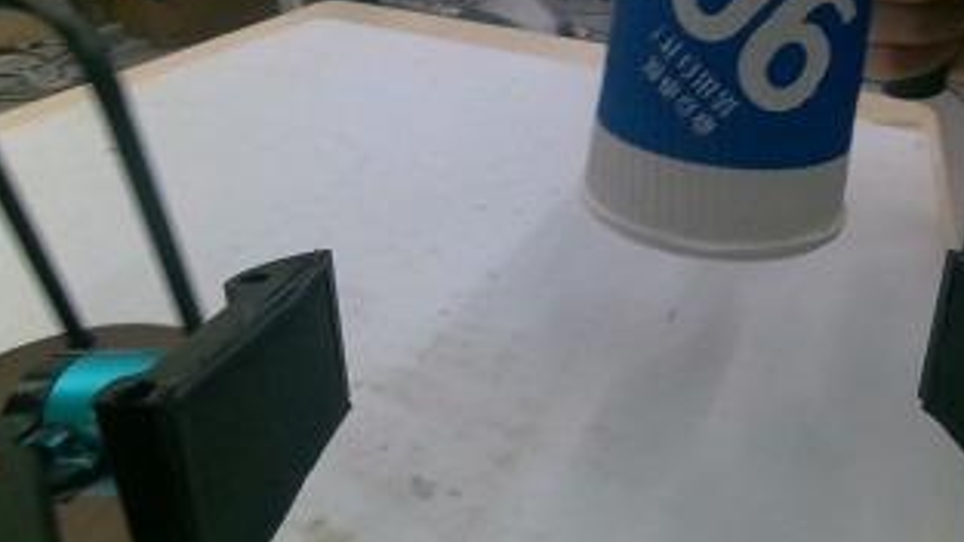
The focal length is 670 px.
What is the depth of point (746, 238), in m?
0.167
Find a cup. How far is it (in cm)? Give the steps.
Location: (728, 75)
Edge pixels: (609, 59), (856, 91)
Span in pixels = sqrt((856 - 609)^2 + (91 - 59)^2) = 249 px
Real span: about 6.0 cm
Distance = focal length * real span / span in pixels = 670 * 6.0 / 249 = 16.1 cm
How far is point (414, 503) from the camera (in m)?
0.201
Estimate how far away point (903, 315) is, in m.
0.290
